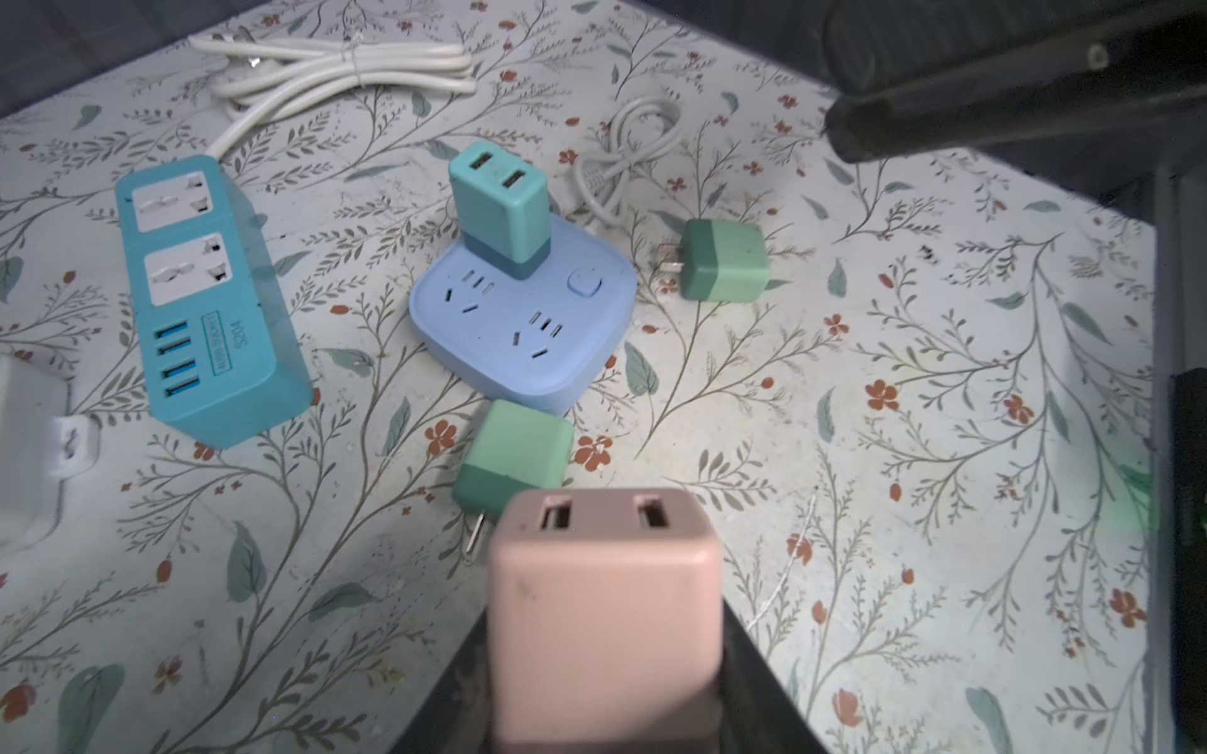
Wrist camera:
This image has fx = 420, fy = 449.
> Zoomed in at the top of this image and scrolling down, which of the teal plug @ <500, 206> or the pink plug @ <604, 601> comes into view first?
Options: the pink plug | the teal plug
the teal plug
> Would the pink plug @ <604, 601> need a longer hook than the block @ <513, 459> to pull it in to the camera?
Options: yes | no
no
